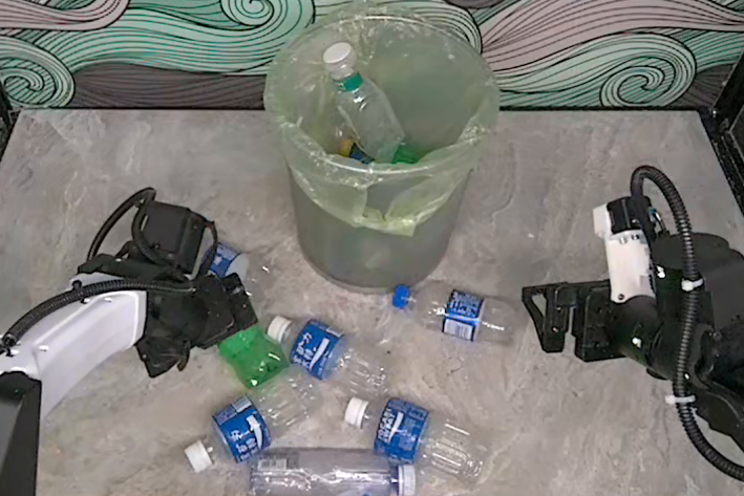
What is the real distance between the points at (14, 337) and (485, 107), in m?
0.545
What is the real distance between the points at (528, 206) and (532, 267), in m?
0.106
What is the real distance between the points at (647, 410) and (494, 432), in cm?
18.9
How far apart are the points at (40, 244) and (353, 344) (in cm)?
46.3
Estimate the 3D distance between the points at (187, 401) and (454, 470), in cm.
33.1
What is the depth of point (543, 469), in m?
0.872
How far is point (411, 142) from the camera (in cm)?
104.5
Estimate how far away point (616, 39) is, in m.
1.171
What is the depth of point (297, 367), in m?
0.906
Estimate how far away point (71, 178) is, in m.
1.147
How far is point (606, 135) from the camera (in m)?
1.209
